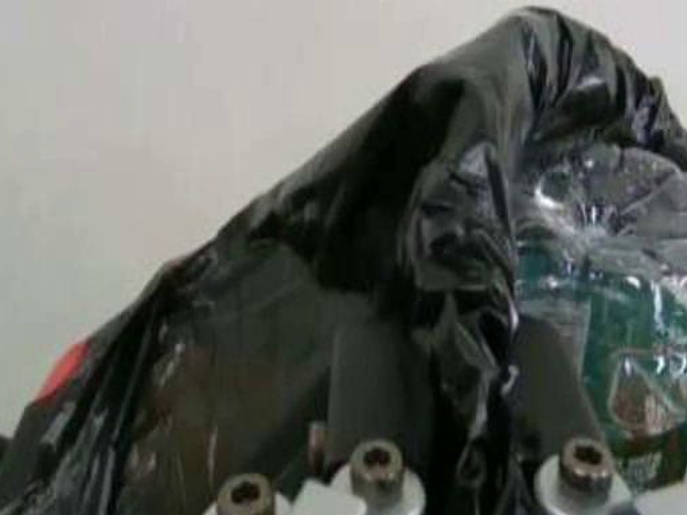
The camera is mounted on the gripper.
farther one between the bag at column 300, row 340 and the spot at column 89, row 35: the spot at column 89, row 35
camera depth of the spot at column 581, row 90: 14.0 cm
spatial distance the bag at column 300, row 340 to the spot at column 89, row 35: 29.7 cm
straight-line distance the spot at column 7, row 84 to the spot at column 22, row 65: 1.3 cm
